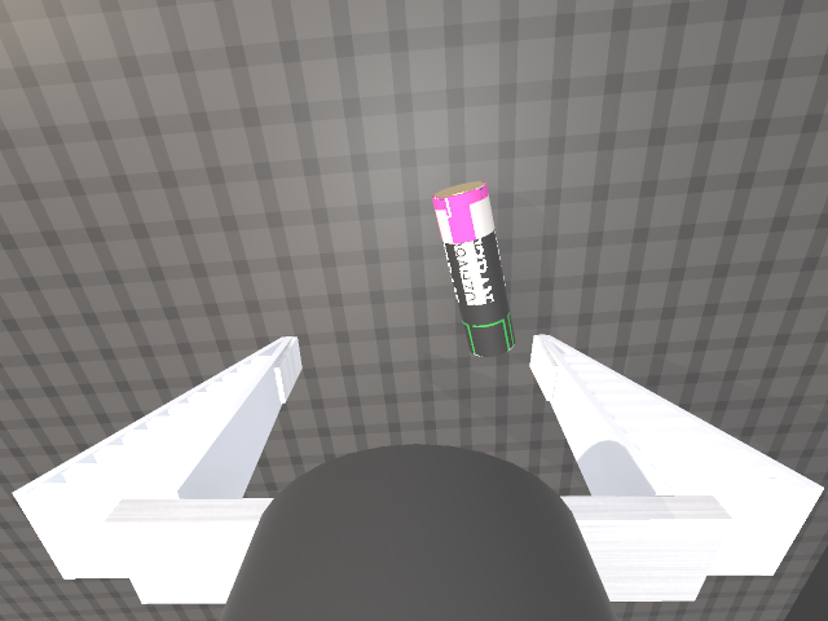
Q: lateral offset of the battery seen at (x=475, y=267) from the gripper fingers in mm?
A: 23 mm right
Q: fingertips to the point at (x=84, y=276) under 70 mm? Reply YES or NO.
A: NO
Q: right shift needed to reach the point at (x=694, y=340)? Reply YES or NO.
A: YES
